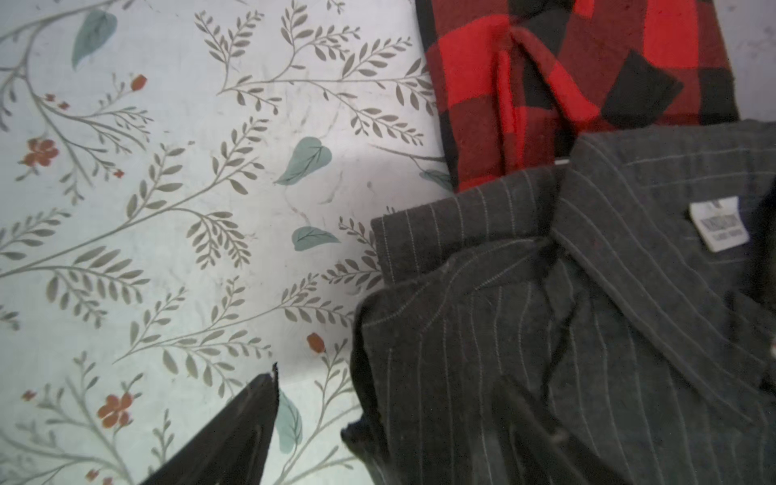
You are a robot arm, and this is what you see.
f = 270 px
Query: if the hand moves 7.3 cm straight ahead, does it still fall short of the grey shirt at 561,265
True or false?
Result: false
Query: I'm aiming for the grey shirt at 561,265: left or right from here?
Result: right
